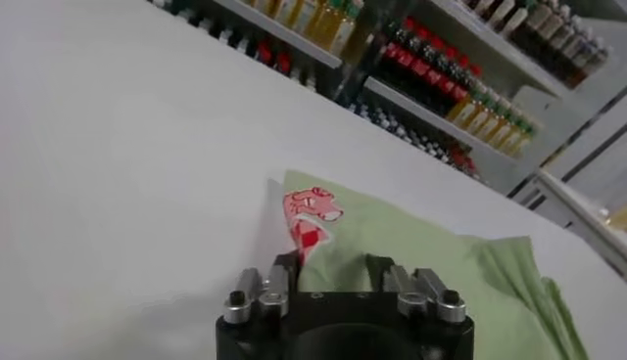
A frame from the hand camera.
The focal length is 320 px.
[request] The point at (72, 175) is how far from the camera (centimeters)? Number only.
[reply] 19.2
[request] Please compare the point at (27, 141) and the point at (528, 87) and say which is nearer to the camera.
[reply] point at (27, 141)
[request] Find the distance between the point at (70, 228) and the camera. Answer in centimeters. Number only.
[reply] 16.9
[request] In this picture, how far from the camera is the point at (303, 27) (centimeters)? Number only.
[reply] 112.3
